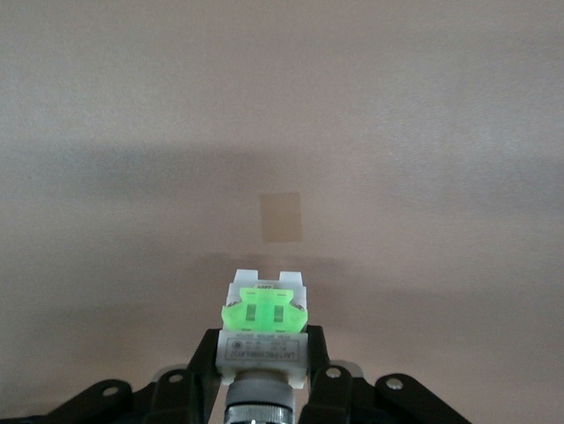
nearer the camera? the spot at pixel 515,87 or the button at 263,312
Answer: button at 263,312
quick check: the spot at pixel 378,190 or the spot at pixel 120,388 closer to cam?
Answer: spot at pixel 120,388
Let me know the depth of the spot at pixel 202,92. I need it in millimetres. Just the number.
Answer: 194
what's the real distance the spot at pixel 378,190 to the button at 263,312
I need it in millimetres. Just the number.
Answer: 99
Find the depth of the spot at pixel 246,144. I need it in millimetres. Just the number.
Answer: 198
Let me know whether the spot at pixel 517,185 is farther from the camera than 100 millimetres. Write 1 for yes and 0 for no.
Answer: 1
